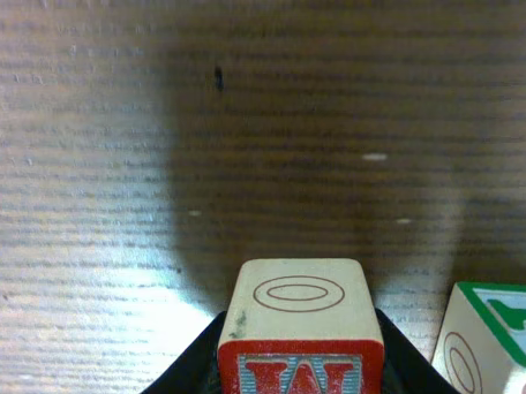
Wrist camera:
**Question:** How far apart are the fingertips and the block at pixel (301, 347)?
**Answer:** about 0.027 m

